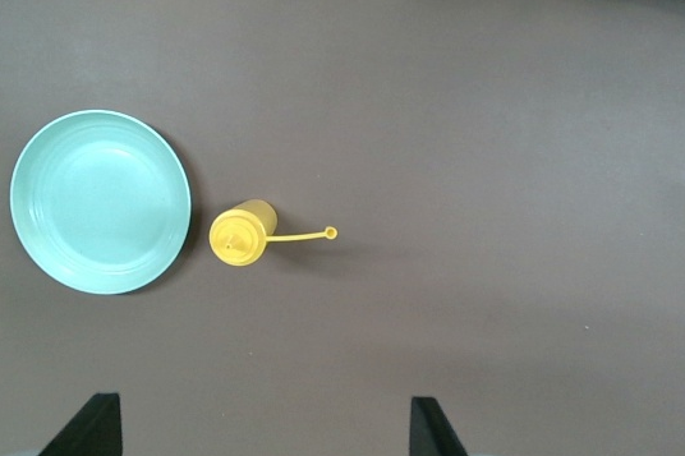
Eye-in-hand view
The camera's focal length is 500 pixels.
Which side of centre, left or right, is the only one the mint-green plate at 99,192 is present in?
Left.
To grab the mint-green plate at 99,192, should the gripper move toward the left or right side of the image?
Left.
